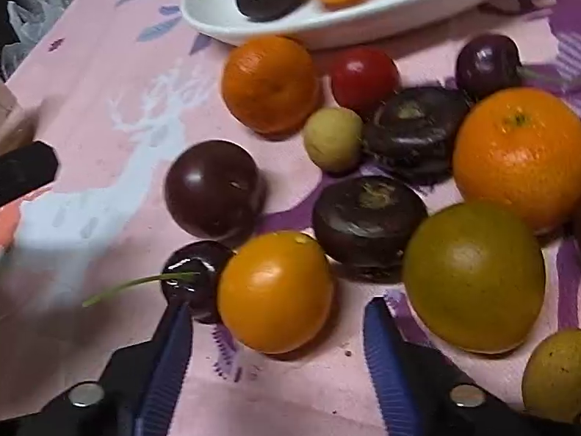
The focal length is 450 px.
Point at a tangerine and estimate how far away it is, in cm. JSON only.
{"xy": [269, 87], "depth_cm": 18.8}
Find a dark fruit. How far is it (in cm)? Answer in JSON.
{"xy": [212, 183], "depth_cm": 16.3}
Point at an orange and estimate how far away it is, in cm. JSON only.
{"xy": [278, 283], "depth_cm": 12.2}
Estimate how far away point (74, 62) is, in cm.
40.4
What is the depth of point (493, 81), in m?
0.148
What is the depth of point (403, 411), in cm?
7.7
